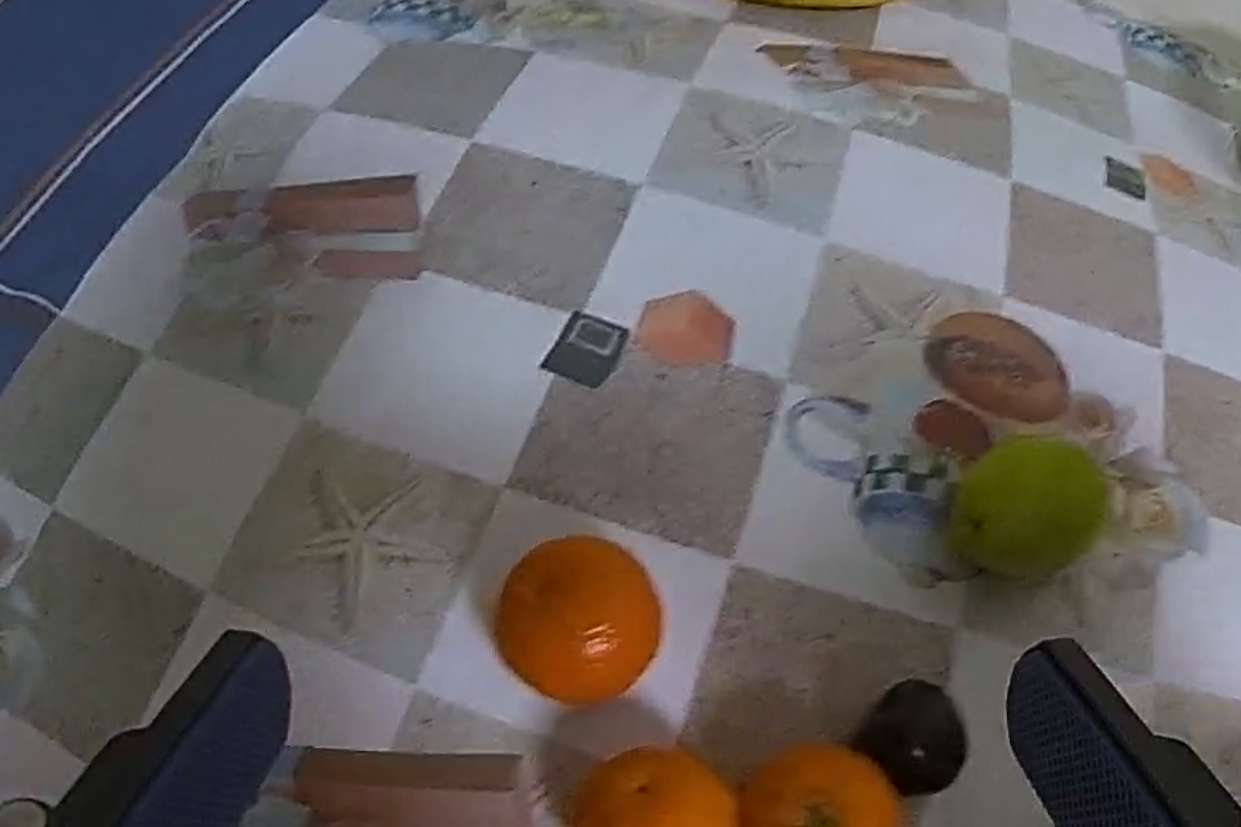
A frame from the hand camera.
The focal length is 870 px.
Prompt: Width across the small orange at column 574, row 616, please.
A. 1.5 in
B. 2.7 in
Response: A

Prompt: For this image, determine the depth of the small orange at column 574, row 616.
A. 7.3 in
B. 11.3 in
Response: A

